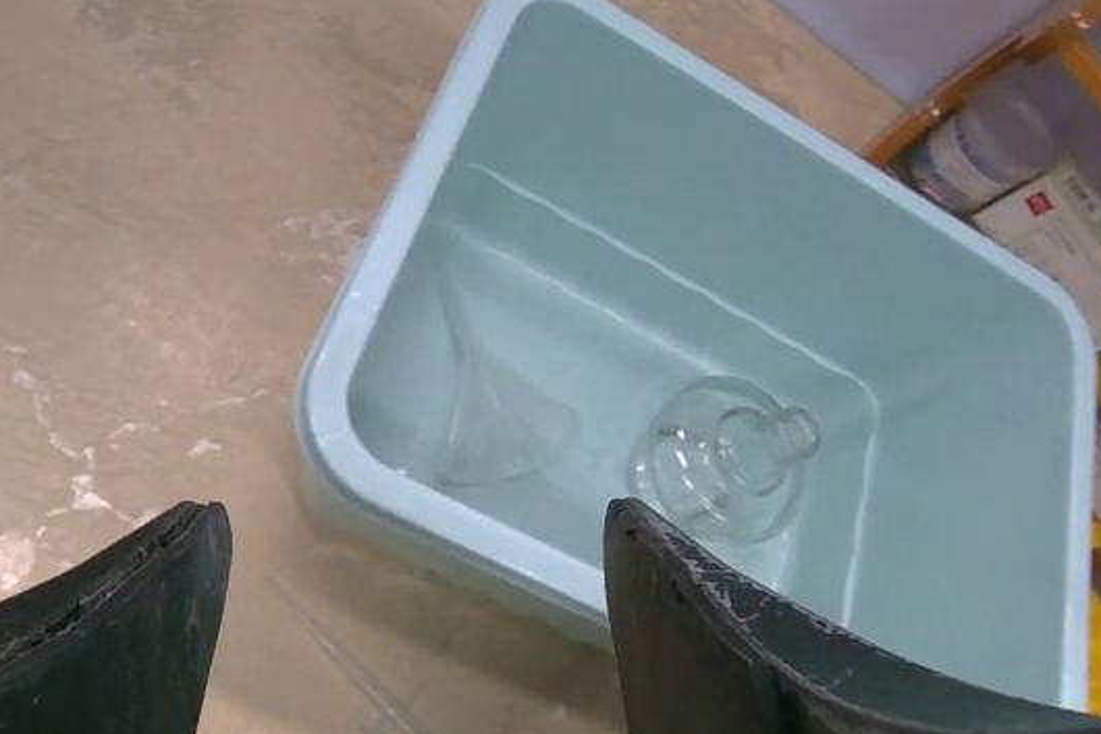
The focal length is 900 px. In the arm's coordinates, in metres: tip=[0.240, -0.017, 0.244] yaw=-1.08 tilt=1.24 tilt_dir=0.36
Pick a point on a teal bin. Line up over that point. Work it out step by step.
Teal bin: pixel (657, 242)
Going straight down, the gripper lands at: (225, 635)
Gap right in the picture ≈ 0.179 m
Gap up in the picture ≈ 0.183 m
Picture right, in the arm's axes = (cos(yaw), sin(yaw)) = (cos(-1.08), sin(-1.08)) = (0.471, -0.882)
Picture up, in the arm's axes = (-sin(yaw), cos(yaw)) = (0.882, 0.471)
Move = gap right · picture right + gap up · picture up = 0.179 · (0.471, -0.882) + 0.183 · (0.882, 0.471) = (0.246, -0.072) m
Goal = tip + move = (0.240, -0.017) + (0.246, -0.072) = (0.486, -0.089) m
Distance to move = √(0.246² + (-0.072)²) = 0.256 m
Lined up before moving (within 0.02 m)? 0.256 ≥ 0.02, so no
